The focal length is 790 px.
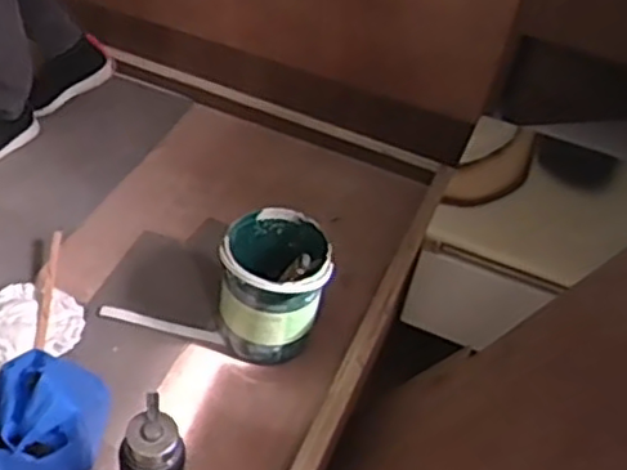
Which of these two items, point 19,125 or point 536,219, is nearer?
point 536,219

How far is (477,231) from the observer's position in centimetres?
136.5

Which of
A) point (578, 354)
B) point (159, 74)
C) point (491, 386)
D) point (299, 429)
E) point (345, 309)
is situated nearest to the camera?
point (578, 354)

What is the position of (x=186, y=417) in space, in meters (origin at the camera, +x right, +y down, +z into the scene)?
(-0.211, 0.302, 1.285)

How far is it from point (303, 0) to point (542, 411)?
1.034 m

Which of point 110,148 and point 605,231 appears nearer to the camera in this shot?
point 605,231

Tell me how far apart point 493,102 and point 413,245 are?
37.6cm

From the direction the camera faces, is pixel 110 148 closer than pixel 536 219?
No

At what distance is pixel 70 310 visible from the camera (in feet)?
4.262

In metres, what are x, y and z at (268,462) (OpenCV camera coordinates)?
(-0.071, 0.353, 1.212)

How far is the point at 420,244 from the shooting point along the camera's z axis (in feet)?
4.548

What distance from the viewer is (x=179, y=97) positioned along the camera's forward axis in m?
1.665

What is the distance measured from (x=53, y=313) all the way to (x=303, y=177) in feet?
1.961

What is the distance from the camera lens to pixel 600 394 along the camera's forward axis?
79.8cm

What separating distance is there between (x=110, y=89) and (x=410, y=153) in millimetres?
645

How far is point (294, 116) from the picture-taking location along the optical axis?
1651mm

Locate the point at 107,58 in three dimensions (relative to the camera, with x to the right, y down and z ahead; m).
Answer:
(-0.434, -0.369, 1.652)

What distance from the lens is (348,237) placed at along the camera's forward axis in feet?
5.295

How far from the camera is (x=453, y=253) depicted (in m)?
1.362

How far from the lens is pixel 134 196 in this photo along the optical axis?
5.655 ft

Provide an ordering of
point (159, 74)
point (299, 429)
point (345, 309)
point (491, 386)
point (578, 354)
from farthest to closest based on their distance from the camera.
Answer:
point (159, 74) > point (345, 309) > point (299, 429) > point (491, 386) > point (578, 354)

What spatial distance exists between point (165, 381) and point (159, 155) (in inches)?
22.90

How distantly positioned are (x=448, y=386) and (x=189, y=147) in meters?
0.820
